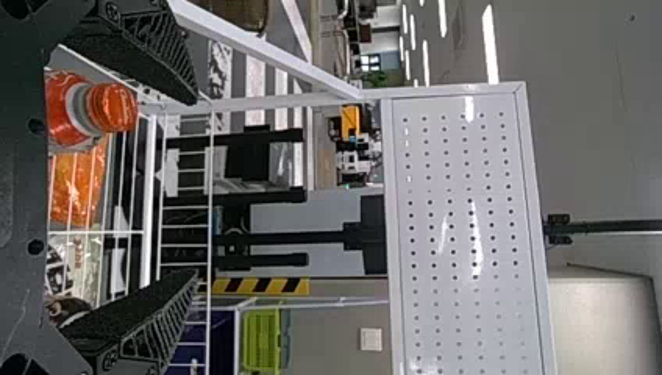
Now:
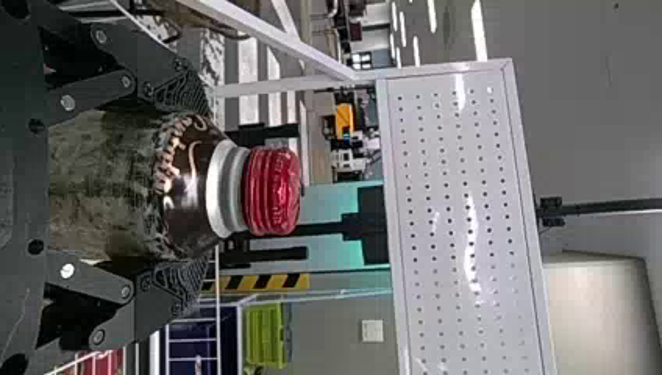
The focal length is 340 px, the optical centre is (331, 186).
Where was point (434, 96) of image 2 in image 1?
[442, 118]
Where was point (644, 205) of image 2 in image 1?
[650, 226]
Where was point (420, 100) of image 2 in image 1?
[427, 122]
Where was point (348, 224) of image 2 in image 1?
[350, 233]
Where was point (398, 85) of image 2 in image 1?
[404, 106]
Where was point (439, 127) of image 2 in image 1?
[445, 147]
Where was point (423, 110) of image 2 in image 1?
[430, 132]
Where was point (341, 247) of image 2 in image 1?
[341, 256]
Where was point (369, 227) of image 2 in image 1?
[370, 237]
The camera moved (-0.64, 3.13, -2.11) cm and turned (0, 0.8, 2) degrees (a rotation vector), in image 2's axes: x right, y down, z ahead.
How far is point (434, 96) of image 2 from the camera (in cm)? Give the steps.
Same point in image 1: (442, 118)
Lens distortion: small
Corrected for the turn = (442, 118) rotated by (0, -0.8, -2) degrees = (434, 115)
Parallax in y = 115 - 96 = 19 px
Pixels from centre = 115 - 186 = -71 px
Depth = (focal length × move down - pixels from centre × move ahead) / parallax = (340 × 3.13 - (-71) × (-2.11)) / 19 = (1064.2 - 149.81) / 19 = 914.39 / 19 = 48.1 cm
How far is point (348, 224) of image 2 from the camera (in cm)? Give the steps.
Same point in image 1: (350, 233)
Lens distortion: small
Corrected for the turn = (350, 233) rotated by (0, -0.8, -2) degrees = (347, 232)
Parallax in y = 232 - 224 = 8 px, too small to triangulate
Depth ≈ 134.6 cm
